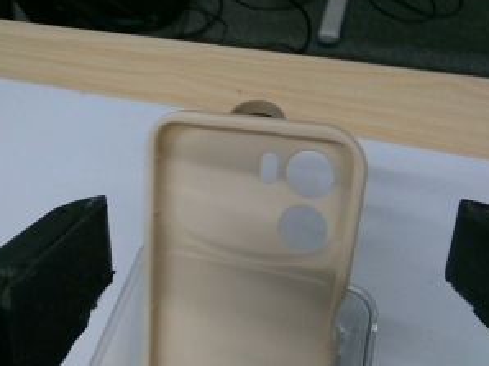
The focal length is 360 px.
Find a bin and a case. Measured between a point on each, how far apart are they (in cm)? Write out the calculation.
Bin: at (360, 324), depth ≈ 19.6 cm
Case: at (248, 256), depth ≈ 14.5 cm
Gap in the image plane ≈ 7.9 cm
Depth gap = 19.6 - 14.5 = 5.1 cm
Straight-line distance = sqrt(gap in the image plane^2 + depth gap^2) = sqrt(7.9^2 + 5.1^2) = 9.4 cm
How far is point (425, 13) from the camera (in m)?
1.225
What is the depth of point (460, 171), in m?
0.229
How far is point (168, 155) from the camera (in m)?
0.143
